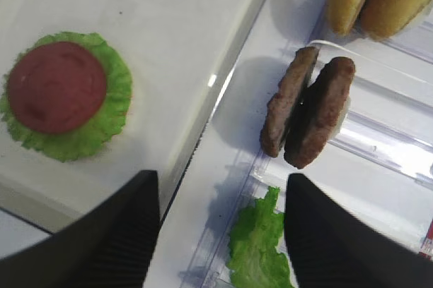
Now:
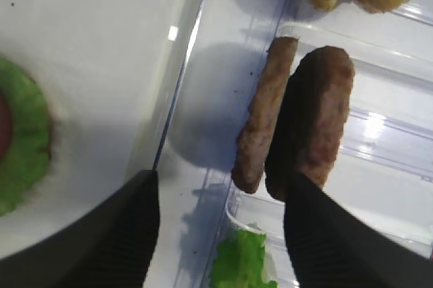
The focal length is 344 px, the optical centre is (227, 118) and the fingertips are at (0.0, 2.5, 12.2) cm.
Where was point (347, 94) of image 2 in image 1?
[348, 83]
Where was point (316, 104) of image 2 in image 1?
[326, 88]
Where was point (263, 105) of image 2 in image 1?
[288, 82]
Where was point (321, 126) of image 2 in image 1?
[327, 100]
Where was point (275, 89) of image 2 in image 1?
[298, 72]
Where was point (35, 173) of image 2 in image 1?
[114, 129]
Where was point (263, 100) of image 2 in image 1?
[289, 78]
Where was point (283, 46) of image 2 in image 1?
[307, 49]
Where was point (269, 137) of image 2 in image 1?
[290, 103]
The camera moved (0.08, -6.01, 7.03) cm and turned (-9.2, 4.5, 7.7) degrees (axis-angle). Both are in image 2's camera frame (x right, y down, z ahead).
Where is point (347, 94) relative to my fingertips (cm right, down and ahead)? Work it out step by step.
Same point in image 1: (348, 83)
Lens distortion: small
Corrected for the turn = (348, 83) rotated by (9.2, -4.5, -7.7) degrees = (312, 13)
Parallax in y = 13 − 94 = -81 px
Pixels from centre = 13 − 118 = -105 px
Depth = (focal length × move down − pixels from centre × move ahead) ÷ parallax = (344 × (-6.01) − (-105) × 7.03) ÷ (-81) = (-2067.44 − (-738.15)) ÷ (-81) = -1329.29 ÷ (-81) = 16.4 cm
Right of the camera = (x − centre x) × depth ÷ focal length = (347 − 227) × 16.4 ÷ 344 = 5.7 cm
Down from the camera = (y − centre y) × depth ÷ focal length = (94 − 118) × 16.4 ÷ 344 = -1.1 cm
From the fingertips = (right, down, depth) − fingertips = (5.7, -1.1, 16.4) − (0.0, 2.5, 12.2) = (5.7, -3.6, 4.2) cm
Would the fingertips close on that exact spot? no
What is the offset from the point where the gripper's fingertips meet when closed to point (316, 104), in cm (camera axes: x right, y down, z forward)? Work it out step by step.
Same point in image 1: (326, 88)
Lens distortion: small
Corrected for the turn = (326, 88) rotated by (9.2, -4.5, -7.7) degrees = (291, 21)
Parallax in y = 21 − 104 = -83 px
Pixels from centre = 21 − 118 = -97 px
Depth = (focal length × move down − pixels from centre × move ahead) ÷ parallax = (344 × (-6.01) − (-97) × 7.03) ÷ (-83) = (-2067.44 − (-681.91)) ÷ (-83) = -1385.53 ÷ (-83) = 16.7 cm
Right of the camera = (x − centre x) × depth ÷ focal length = (316 − 227) × 16.7 ÷ 344 = 4.3 cm
Down from the camera = (y − centre y) × depth ÷ focal length = (104 − 118) × 16.7 ÷ 344 = -0.7 cm
From the fingertips = (right, down, depth) − fingertips = (4.3, -0.7, 16.7) − (0.0, 2.5, 12.2) = (4.3, -3.2, 4.5) cm
Would the fingertips close on that exact spot? no
